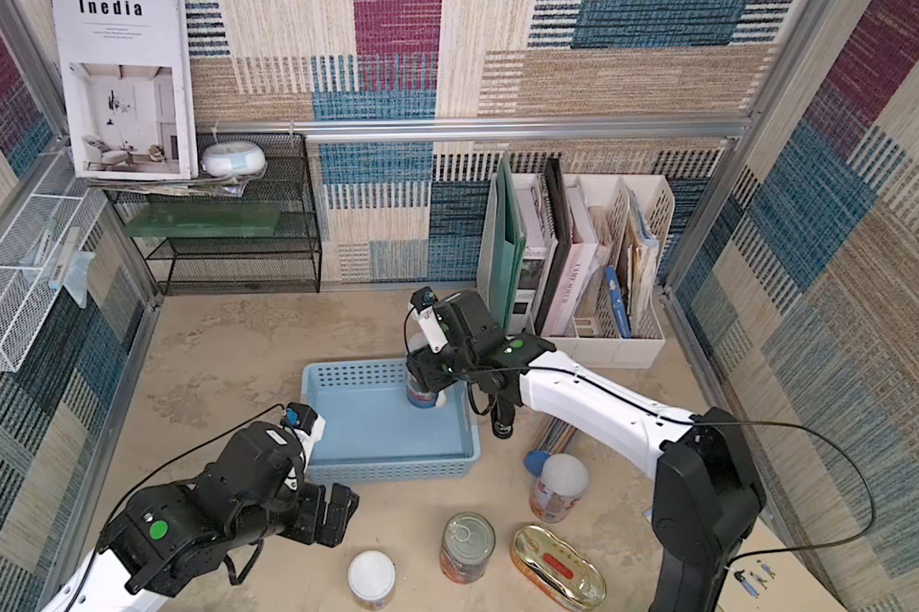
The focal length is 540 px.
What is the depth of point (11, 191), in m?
0.82
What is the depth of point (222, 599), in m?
0.82
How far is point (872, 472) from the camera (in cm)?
75.9
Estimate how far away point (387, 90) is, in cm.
92.7
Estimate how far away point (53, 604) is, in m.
0.43
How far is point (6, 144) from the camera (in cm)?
81.4
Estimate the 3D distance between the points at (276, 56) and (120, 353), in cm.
68.5
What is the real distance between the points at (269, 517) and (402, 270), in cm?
78.1
